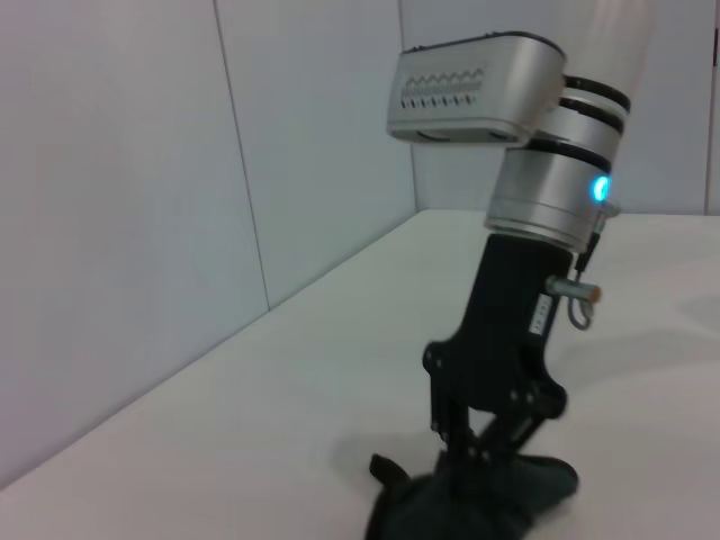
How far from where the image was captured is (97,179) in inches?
20.97

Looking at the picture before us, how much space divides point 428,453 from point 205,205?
312 mm

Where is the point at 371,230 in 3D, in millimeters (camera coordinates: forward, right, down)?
(915, 26, -57)

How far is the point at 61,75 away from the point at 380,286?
15.60 inches

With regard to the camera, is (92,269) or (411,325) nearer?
(92,269)

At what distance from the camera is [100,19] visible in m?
0.520

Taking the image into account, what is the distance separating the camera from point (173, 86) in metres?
0.589

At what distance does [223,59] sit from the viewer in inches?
25.03

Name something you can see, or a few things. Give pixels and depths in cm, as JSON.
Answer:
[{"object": "rag", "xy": [483, 502], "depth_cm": 35.6}]

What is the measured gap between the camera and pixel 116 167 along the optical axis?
54.7cm

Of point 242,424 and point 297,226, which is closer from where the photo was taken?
point 242,424

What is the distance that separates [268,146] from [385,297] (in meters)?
0.201

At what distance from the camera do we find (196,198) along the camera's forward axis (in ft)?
2.050

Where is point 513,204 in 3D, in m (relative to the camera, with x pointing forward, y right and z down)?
(0.355, 0.083, -0.036)

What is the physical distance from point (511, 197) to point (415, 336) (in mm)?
303

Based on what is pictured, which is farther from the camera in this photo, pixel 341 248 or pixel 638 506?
pixel 341 248

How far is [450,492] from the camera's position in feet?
1.171

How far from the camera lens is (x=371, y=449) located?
483 millimetres
